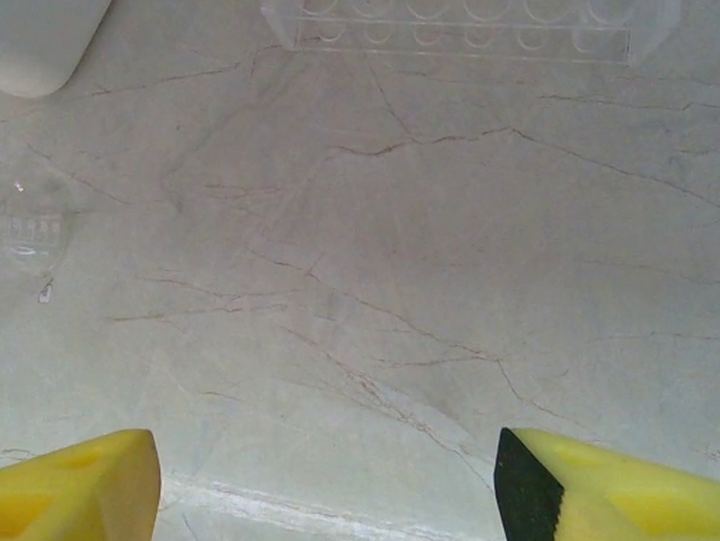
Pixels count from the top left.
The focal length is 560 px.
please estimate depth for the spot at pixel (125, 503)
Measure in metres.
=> 0.079 metres, roughly.
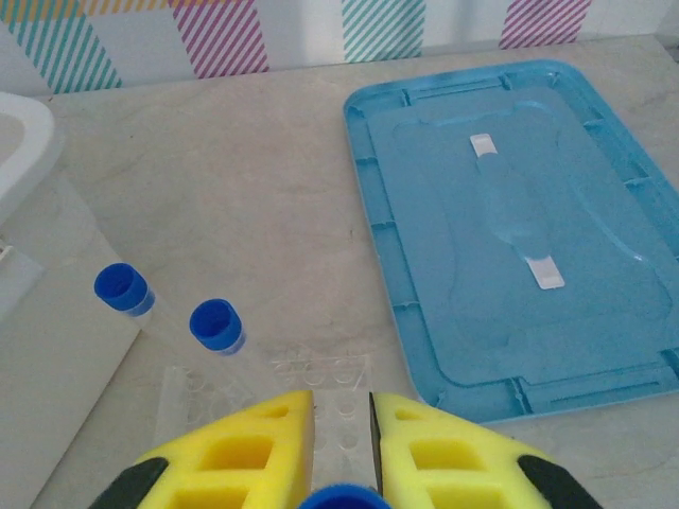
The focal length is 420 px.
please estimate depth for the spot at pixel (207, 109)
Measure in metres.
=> 0.451 metres, roughly.
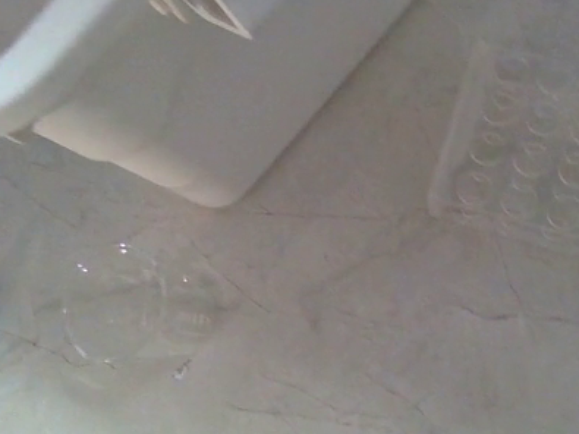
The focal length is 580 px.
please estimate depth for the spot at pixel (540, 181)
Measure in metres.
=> 0.240 metres, roughly.
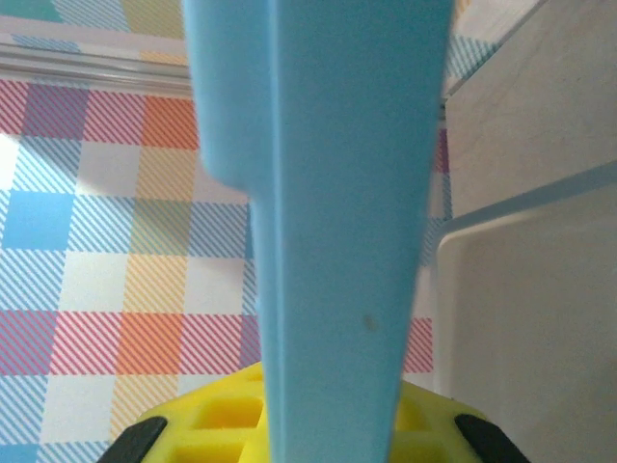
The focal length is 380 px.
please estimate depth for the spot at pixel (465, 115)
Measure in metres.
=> 0.606 metres, roughly.
